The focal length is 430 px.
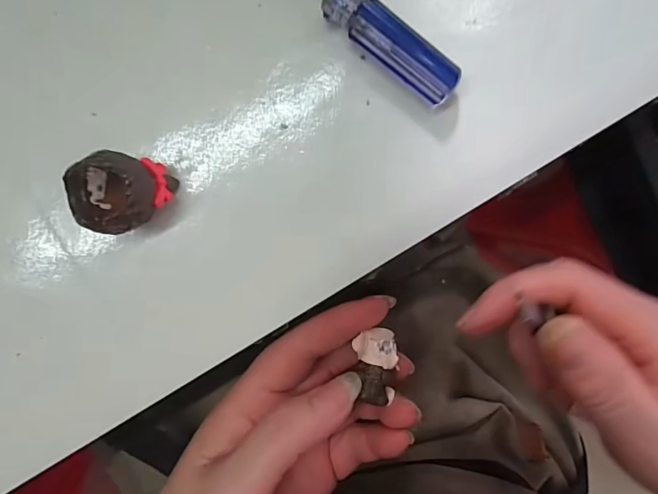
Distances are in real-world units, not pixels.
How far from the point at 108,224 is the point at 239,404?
9.4 cm

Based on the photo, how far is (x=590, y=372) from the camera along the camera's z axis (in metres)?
0.134

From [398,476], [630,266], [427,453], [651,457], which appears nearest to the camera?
[651,457]

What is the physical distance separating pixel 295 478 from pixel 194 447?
50 mm

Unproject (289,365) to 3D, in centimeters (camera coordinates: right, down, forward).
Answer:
(-1.7, 5.1, 18.7)

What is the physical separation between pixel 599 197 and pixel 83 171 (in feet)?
1.521

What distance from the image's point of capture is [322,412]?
0.536ft

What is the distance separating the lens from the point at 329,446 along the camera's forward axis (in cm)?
20.8

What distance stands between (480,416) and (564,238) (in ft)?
1.177

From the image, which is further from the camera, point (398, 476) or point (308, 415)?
point (398, 476)

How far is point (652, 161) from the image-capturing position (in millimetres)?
337

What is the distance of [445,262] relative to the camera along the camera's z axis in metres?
0.308

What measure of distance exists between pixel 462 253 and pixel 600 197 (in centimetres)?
23.0

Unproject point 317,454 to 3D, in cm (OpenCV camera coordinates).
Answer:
(-0.5, 9.8, 20.4)

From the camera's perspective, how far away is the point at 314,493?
0.204 metres

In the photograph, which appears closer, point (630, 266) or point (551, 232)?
point (630, 266)

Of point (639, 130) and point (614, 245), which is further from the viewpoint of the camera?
point (614, 245)

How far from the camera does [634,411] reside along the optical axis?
5.26 inches

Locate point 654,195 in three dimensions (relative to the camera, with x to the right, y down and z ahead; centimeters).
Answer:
(27.7, -4.4, 34.0)

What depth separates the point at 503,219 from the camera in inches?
24.57

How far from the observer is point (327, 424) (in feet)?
0.533

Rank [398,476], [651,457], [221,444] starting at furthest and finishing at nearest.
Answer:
[398,476] > [221,444] > [651,457]

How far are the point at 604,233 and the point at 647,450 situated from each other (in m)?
0.374
